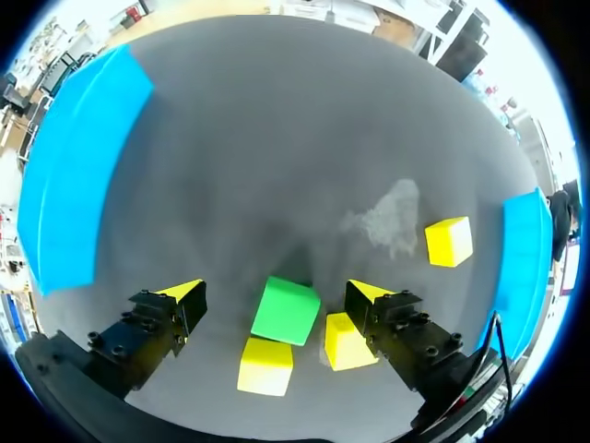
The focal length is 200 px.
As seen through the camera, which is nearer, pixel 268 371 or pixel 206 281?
pixel 268 371

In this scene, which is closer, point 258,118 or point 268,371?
point 268,371

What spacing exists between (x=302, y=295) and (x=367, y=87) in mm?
170

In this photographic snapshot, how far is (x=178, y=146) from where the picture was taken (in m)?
0.127

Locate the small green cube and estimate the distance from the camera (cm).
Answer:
(286, 311), 8.5 cm

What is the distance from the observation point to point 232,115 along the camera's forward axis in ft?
0.424

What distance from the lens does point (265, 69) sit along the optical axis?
135 millimetres

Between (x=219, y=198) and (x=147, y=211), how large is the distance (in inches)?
2.44

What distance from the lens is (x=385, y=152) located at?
12.4cm

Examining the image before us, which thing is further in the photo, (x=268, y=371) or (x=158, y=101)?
(x=158, y=101)

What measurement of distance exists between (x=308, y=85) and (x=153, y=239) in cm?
16.9

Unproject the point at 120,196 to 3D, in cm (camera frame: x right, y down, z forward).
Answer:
(-13.9, -1.7, 12.2)

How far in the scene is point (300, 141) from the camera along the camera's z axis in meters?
0.126

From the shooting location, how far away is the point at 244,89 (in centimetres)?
13.2

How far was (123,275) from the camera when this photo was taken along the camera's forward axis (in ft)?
0.377

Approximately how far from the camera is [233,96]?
0.432ft

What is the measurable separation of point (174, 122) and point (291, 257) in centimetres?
14.1

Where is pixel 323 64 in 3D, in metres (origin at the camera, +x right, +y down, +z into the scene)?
(0.036, -0.138, 0.136)
